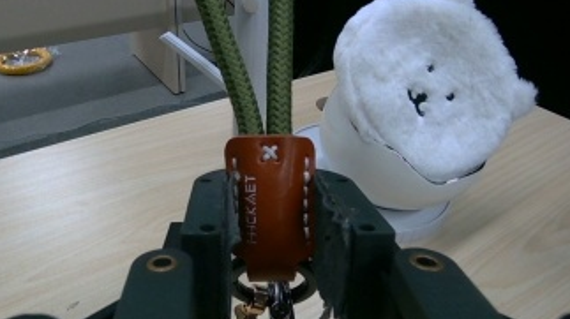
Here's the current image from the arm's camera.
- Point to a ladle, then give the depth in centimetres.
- I don't see any ladle in this image.
